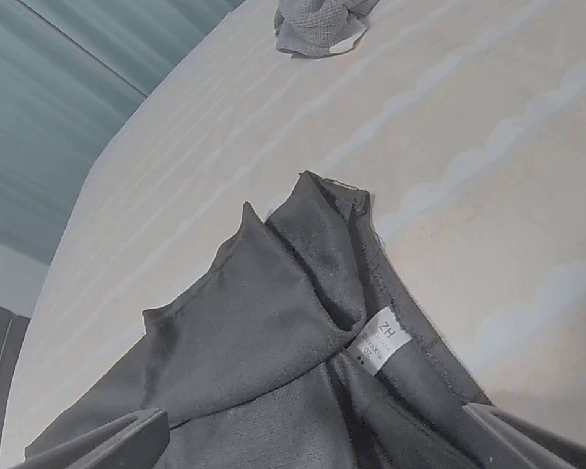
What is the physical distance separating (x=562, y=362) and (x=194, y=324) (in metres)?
0.203

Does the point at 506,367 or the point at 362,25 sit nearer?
the point at 506,367

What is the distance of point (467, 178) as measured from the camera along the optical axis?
0.474ft

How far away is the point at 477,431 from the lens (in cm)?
7.4

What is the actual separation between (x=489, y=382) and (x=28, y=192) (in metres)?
2.337

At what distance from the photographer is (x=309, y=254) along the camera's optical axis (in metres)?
0.169

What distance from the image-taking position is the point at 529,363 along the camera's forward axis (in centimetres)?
9.3

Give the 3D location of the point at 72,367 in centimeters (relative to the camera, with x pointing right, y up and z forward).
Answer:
(-31.1, -18.1, 37.6)

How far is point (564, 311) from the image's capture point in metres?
0.093

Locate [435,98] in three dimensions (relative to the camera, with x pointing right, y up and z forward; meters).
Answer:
(0.088, 0.086, 0.183)

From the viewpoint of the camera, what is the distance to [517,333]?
0.101 meters

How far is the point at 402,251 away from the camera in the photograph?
15.1 cm

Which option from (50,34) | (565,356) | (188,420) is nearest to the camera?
(565,356)

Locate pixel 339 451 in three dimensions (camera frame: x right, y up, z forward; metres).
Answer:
(0.017, -0.083, 0.107)

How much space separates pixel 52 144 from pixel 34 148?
11.9 cm

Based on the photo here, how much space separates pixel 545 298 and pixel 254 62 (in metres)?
0.472

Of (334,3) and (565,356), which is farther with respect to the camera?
(334,3)

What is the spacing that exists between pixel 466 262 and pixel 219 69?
59.6 cm

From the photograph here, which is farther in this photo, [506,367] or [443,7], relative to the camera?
[443,7]

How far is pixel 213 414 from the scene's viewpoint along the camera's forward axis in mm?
161

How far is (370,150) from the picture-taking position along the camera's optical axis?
0.198 meters

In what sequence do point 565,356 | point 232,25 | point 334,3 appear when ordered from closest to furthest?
point 565,356, point 334,3, point 232,25

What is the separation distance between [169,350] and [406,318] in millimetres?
165
